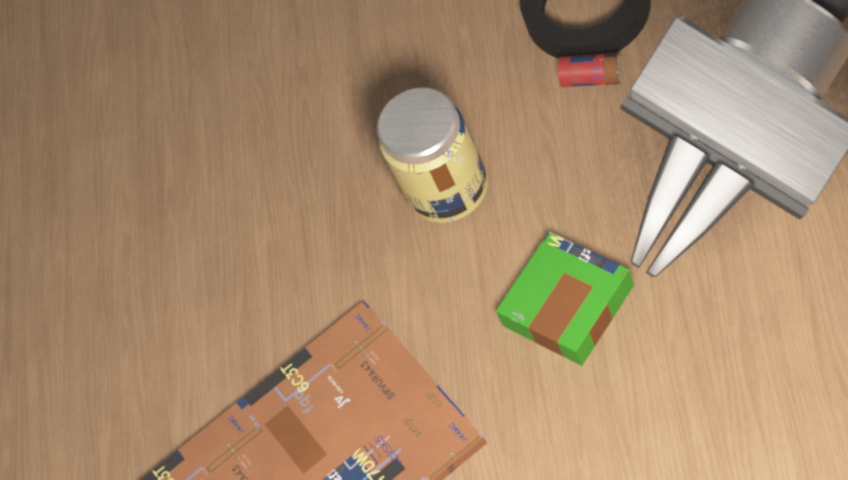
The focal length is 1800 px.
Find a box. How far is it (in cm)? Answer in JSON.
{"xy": [565, 298], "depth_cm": 139.8}
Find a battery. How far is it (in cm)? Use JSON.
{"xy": [589, 70], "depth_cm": 150.0}
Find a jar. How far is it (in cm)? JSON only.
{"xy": [432, 154], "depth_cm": 140.2}
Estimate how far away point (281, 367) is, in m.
1.45
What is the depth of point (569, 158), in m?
1.49
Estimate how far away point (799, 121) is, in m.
1.09
